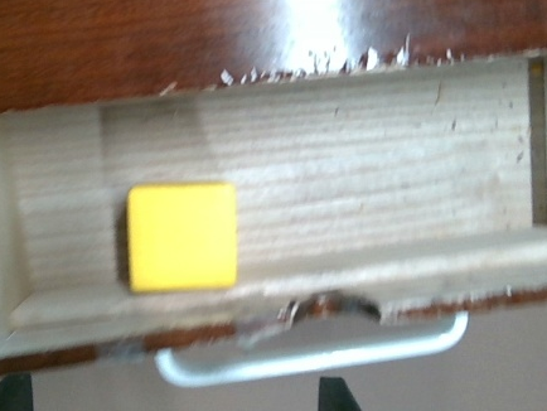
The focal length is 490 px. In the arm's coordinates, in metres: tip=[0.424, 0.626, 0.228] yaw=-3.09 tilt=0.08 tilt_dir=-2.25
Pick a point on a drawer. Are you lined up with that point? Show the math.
Drawer: at (424, 191)
Where the gripper would land: (181, 335)
Offset right in the picture: about 0.140 m
Offset up in the picture: about 0.063 m
Picture right, in the arm's axes = (cos(yaw), sin(yaw)) = (cos(-3.09), sin(-3.09)) = (-0.999, -0.052)
Picture up, in the arm's axes = (-sin(yaw), cos(yaw)) = (0.052, -0.999)
Move = offset right * picture right + offset up * picture up = 0.140 * (-0.999, -0.052) + 0.063 * (0.052, -0.999) = (-0.137, -0.070) m
Target = tip + move = (0.424, 0.626) + (-0.137, -0.070) = (0.287, 0.556) m
Distance to move = sqrt((-0.137)^2 + (-0.070)^2) = 0.154 m
Lined up (within 0.02 m)? 0.154 >= 0.02, so no
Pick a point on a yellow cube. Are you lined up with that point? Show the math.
Yellow cube: at (182, 225)
Where the gripper would land: (181, 335)
Offset right in the picture: about 0.002 m
Offset up in the picture: about 0.050 m
Picture right, in the arm's axes = (cos(yaw), sin(yaw)) = (cos(-3.09), sin(-3.09)) = (-0.999, -0.052)
Picture up, in the arm's axes = (-sin(yaw), cos(yaw)) = (0.052, -0.999)
Move = offset right * picture right + offset up * picture up = 0.002 * (-0.999, -0.052) + 0.050 * (0.052, -0.999) = (0.001, -0.050) m
Target = tip + move = (0.424, 0.626) + (0.001, -0.050) = (0.425, 0.576) m
Distance to move = sqrt(0.001^2 + (-0.050)^2) = 0.050 m
Lined up (within 0.02 m)? 0.050 >= 0.02, so no
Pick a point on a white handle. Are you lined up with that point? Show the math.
White handle: at (434, 335)
Where the gripper would land: (181, 335)
Offset right in the picture: about 0.139 m
Offset up in the picture: about -0.017 m
Picture right, in the arm's axes = (cos(yaw), sin(yaw)) = (cos(-3.09), sin(-3.09)) = (-0.999, -0.052)
Picture up, in the arm's axes = (-sin(yaw), cos(yaw)) = (0.052, -0.999)
Move = offset right * picture right + offset up * picture up = 0.139 * (-0.999, -0.052) + (-0.017) * (0.052, -0.999) = (-0.140, 0.010) m
Target = tip + move = (0.424, 0.626) + (-0.140, 0.010) = (0.284, 0.636) m
Distance to move = sqrt((-0.140)^2 + 0.010^2) = 0.140 m
Lined up (within 0.02 m)? 0.140 >= 0.02, so no
